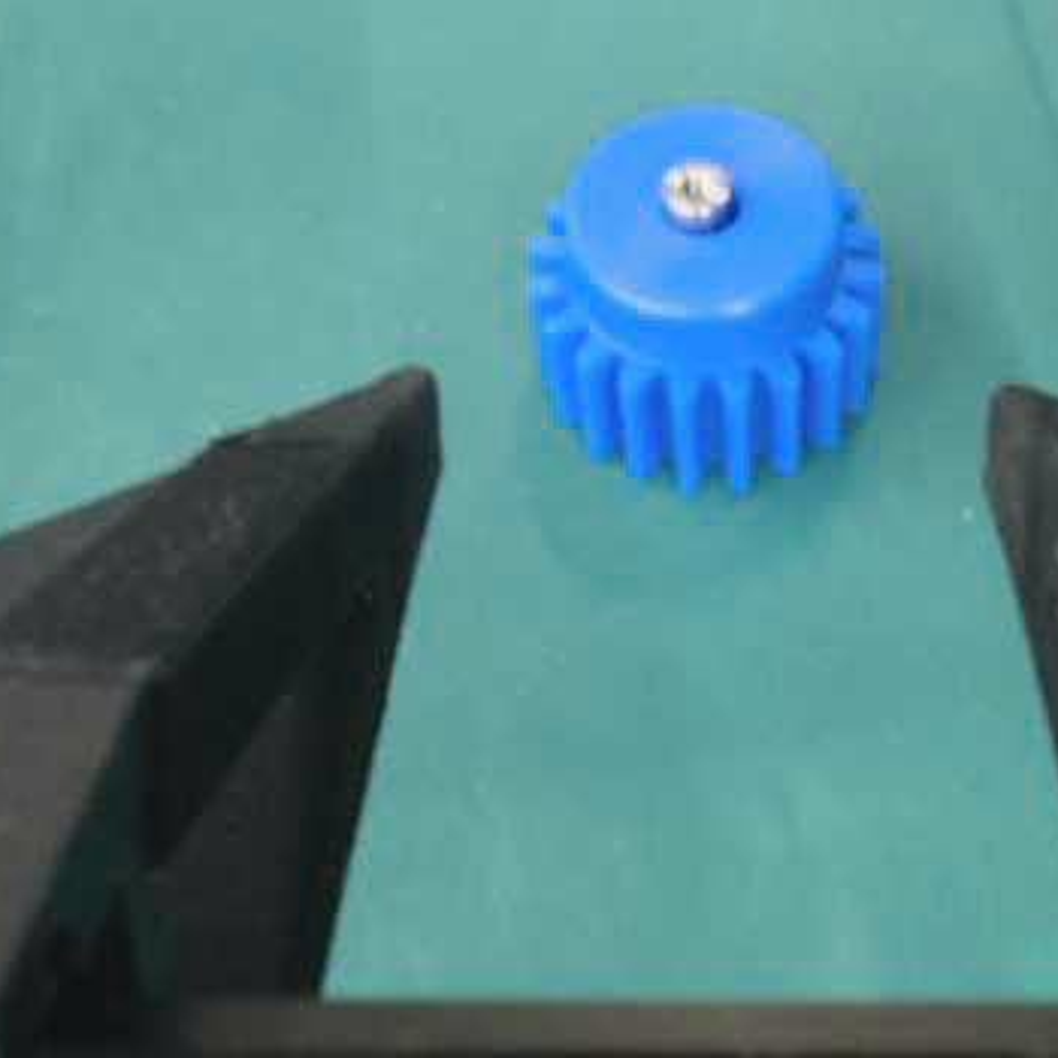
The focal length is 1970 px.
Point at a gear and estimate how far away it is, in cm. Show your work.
Pixel: (705, 288)
Opposite edges: (705, 107), (705, 479)
Size in the image = 479 − 107 = 372 px
Real size ≈ 6.8 cm
Depth = focal length × real size ÷ size in the image = 1970 × 6.8 ÷ 372 = 36.0 cm
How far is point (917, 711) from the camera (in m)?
0.332
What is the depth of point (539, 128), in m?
0.414
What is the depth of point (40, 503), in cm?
36.1
